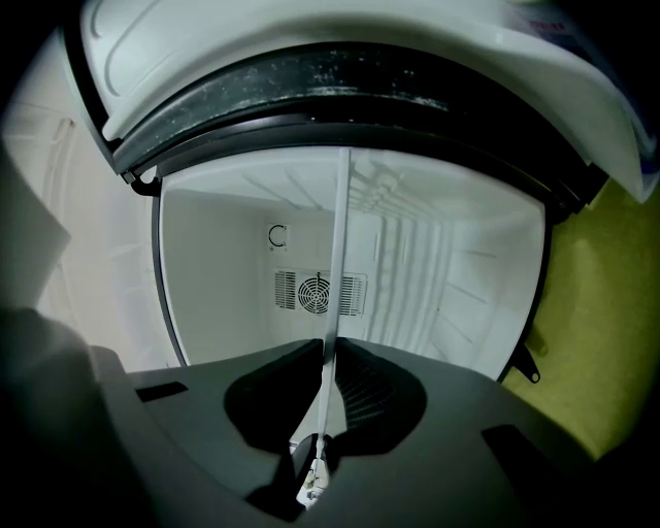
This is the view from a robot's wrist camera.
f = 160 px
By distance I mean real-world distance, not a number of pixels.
Measure how far pixel (246, 204) and pixel (209, 163) are from each other. Measured point to point, pixel (246, 204) and pixel (209, 163) are 4.5 in apart.
Let me know the depth of pixel (378, 248). Pixel (378, 248) appears at a camera distance of 12.1 in.
Looking at this photo, what's the depth of pixel (269, 261)? The distance from the camera to pixel (269, 261) is 13.1 in.
Quick one: depth of pixel (441, 297)? The depth of pixel (441, 297) is 10.4 in.
What's the straight distance from pixel (308, 159) over to pixel (282, 250)? Measured in 3D, the distance from pixel (308, 159) to pixel (282, 250) is 9.8 in.
Find the distance between pixel (308, 159) and the camera. From the viewpoint of this photo, pixel (308, 159) is 3.9 in away.
Pixel (246, 204) and pixel (282, 250): how much farther off is the second one? The front-to-back separation from pixel (246, 204) back to pixel (282, 250) is 4.4 in.
